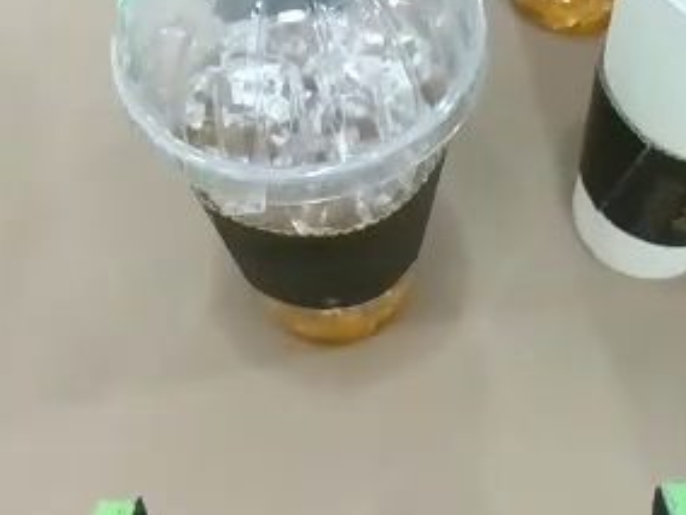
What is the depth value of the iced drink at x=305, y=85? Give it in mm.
around 176mm
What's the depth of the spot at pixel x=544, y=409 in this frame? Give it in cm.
around 30.7cm
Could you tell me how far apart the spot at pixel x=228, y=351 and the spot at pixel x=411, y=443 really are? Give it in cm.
around 7.6cm
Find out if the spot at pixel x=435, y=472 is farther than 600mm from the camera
no
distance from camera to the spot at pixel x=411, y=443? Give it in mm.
around 304mm
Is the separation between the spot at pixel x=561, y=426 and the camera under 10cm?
no
